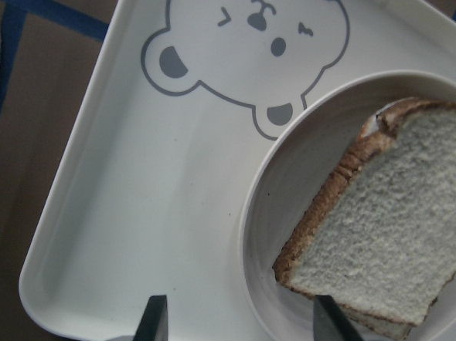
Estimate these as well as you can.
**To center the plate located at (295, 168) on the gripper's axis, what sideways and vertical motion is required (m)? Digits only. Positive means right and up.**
[+0.039, +0.062]

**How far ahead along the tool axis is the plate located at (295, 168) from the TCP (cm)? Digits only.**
6.4

